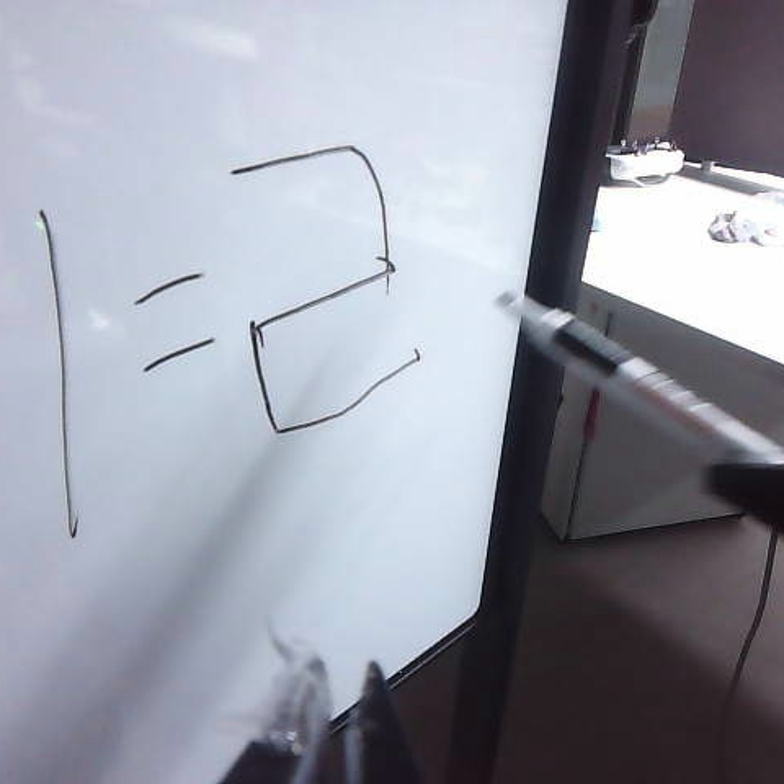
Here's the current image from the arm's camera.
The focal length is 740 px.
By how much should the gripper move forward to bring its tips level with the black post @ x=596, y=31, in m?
0.356 m from the fingertips.

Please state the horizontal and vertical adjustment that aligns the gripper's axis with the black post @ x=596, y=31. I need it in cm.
You'd move 9.9 cm to the right and 5.7 cm up.

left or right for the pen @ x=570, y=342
My answer: right.

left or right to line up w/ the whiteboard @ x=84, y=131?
From what I can see, left.

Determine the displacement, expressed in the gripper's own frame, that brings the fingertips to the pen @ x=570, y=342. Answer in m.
The hand-frame displacement from the fingertips to the pen @ x=570, y=342 is 0.069 m to the right, 0.044 m down and 0.200 m forward.

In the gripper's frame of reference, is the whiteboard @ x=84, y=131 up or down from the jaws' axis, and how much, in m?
It's 0.038 m up.

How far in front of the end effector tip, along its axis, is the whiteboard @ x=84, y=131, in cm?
About 18.0 cm along the axis.

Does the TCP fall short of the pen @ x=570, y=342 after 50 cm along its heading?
no

